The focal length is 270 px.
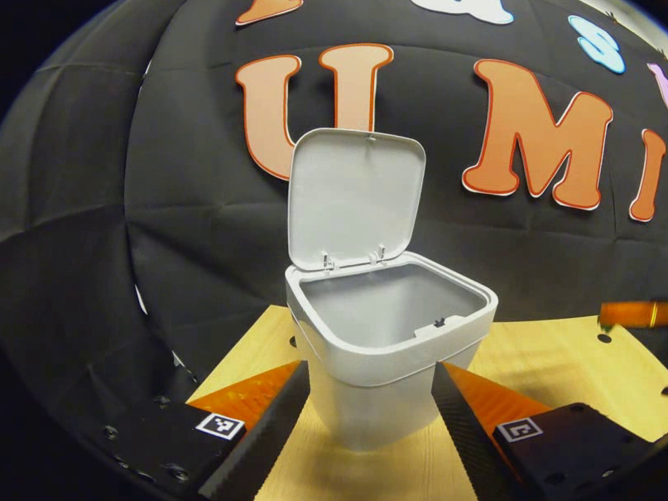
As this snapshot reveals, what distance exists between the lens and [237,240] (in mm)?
579

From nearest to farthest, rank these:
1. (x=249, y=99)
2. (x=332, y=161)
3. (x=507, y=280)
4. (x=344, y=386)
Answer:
(x=344, y=386)
(x=332, y=161)
(x=249, y=99)
(x=507, y=280)

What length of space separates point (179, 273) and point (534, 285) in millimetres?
889

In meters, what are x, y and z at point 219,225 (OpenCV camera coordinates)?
(-0.260, -0.061, 0.558)

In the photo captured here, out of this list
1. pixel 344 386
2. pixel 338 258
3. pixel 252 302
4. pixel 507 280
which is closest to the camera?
pixel 344 386

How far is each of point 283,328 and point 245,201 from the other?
14.08 inches

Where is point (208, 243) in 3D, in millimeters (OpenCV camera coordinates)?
(-297, -18, 574)

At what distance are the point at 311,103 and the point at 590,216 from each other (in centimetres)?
66.8

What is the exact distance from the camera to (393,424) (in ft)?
0.892

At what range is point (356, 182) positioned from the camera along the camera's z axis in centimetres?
33.8

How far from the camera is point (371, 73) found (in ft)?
1.191

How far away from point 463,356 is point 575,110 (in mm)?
579

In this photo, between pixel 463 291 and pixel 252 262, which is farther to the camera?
pixel 252 262

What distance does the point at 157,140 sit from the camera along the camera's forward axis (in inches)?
17.33

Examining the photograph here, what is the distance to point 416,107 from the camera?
0.386 metres

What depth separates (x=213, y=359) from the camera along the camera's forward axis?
2.342 ft

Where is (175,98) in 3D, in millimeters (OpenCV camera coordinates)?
(-366, -364, 411)

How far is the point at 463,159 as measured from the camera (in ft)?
1.357

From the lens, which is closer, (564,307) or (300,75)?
(300,75)

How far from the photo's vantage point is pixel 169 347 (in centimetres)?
64.0

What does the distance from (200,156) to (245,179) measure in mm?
121

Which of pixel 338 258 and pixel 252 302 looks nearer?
pixel 338 258

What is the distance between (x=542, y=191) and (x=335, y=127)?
431 mm
